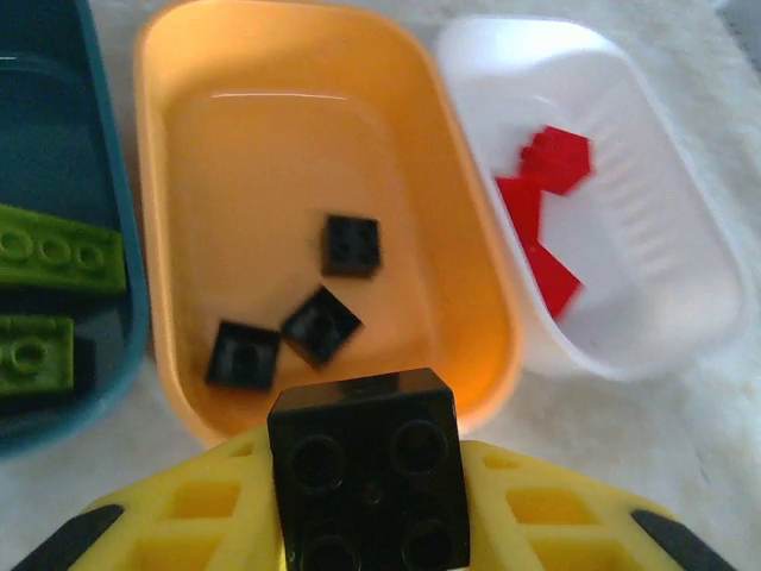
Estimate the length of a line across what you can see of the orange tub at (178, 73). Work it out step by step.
True size ~ 16.6 cm
Edge pixels: (143, 225), (488, 207)
Size in the image = sqrt((488 - 143)**2 + (225 - 207)**2) = 345 px
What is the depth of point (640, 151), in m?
0.335
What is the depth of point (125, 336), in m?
0.234
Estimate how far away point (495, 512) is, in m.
0.064
